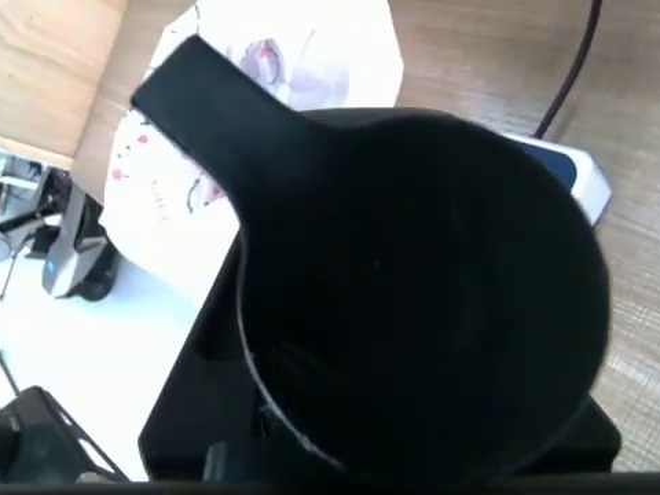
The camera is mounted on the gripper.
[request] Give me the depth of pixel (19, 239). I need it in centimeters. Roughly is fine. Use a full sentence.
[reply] The estimated depth of pixel (19, 239) from the camera is 171 cm.
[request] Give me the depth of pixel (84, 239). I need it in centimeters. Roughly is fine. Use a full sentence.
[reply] The estimated depth of pixel (84, 239) from the camera is 170 cm.
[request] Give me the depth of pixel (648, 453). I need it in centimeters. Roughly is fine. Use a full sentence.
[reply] The estimated depth of pixel (648, 453) from the camera is 23 cm.
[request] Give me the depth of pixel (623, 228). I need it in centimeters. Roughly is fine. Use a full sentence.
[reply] The estimated depth of pixel (623, 228) from the camera is 25 cm.
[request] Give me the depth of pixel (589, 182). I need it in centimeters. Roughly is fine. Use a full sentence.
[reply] The estimated depth of pixel (589, 182) from the camera is 21 cm.
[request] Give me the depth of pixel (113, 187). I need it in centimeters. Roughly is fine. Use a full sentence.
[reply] The estimated depth of pixel (113, 187) from the camera is 39 cm.
